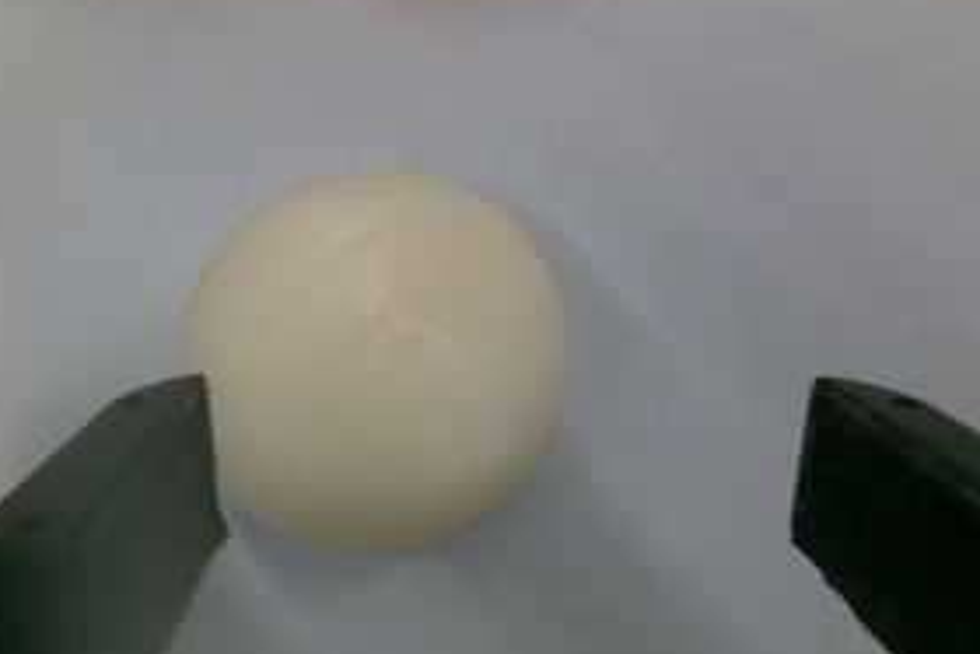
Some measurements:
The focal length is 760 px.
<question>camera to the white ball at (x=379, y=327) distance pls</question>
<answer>Roughly 0.123 m from the viewpoint.</answer>
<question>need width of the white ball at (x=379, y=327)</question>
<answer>0.063 m, roughly.</answer>
